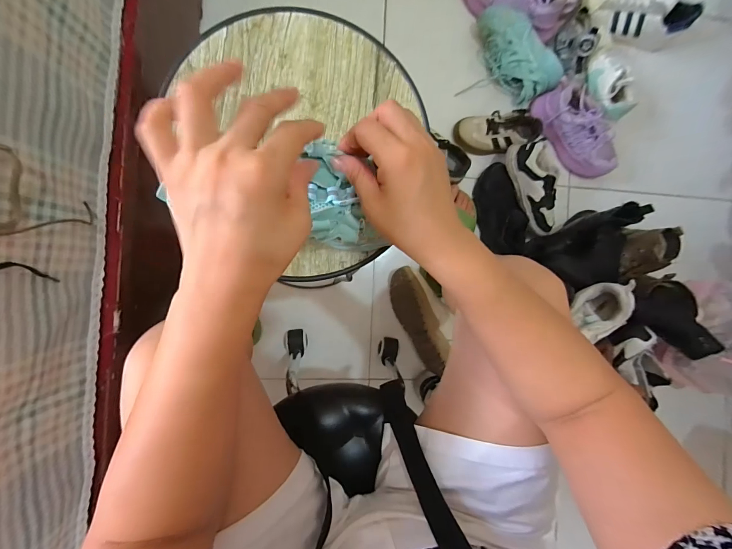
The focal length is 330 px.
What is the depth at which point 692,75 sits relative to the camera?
0.925m

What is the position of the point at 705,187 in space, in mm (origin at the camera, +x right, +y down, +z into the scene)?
(985, -252, 946)

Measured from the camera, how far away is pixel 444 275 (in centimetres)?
26.1

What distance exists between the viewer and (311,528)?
0.339m

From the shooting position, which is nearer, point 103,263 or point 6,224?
point 6,224

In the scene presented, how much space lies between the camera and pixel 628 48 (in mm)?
857

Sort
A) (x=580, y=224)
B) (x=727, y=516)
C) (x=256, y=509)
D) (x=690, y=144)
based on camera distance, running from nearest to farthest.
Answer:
1. (x=727, y=516)
2. (x=256, y=509)
3. (x=580, y=224)
4. (x=690, y=144)

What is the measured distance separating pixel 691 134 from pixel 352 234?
4.016 feet

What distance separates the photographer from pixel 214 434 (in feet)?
0.807

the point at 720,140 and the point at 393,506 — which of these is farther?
the point at 720,140

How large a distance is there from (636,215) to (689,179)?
47.6 centimetres

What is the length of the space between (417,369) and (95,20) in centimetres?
80.6

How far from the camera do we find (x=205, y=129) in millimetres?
193

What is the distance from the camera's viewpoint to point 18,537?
34.5 cm

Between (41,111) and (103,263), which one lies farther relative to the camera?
(103,263)

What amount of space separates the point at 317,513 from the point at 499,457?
203 millimetres

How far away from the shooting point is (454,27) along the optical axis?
80.3 cm

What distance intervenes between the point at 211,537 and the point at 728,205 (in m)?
1.425

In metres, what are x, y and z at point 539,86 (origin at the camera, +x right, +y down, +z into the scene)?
(0.413, -0.448, 0.776)

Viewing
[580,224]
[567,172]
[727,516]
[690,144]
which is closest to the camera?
[727,516]

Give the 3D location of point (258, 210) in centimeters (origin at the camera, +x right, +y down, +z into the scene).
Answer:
(-6.3, -3.7, 18.9)

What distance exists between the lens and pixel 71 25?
367mm

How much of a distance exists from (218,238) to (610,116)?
0.955 metres
